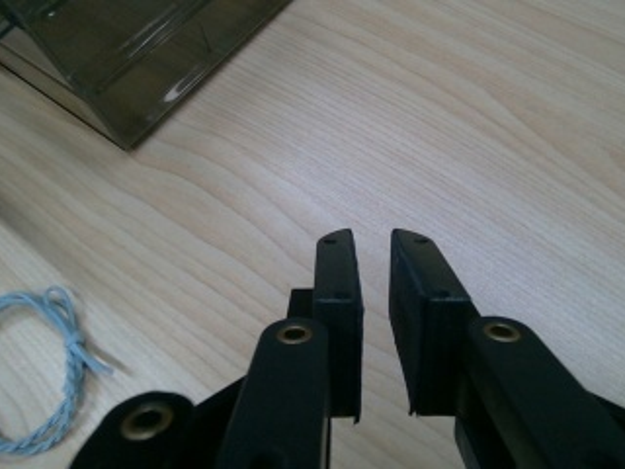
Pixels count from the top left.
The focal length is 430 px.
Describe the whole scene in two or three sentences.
A two-fingered black gripper reaches in from the bottom of the view over a pale surface with a wood-grain pattern, with nothing between its fingers. A see-through container is partly visible in the top-left corner, and a loop of light blue twisted cord lies at the lower left. The right side of the surface is bare.
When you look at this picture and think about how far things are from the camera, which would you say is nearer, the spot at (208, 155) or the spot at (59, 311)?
the spot at (59, 311)
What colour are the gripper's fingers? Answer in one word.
Black
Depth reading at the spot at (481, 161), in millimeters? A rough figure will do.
187 millimeters
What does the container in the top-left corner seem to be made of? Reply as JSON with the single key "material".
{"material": "clear plastic"}
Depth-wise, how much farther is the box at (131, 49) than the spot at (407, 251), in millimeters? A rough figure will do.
81 millimeters
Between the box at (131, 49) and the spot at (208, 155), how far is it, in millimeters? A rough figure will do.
52 millimeters
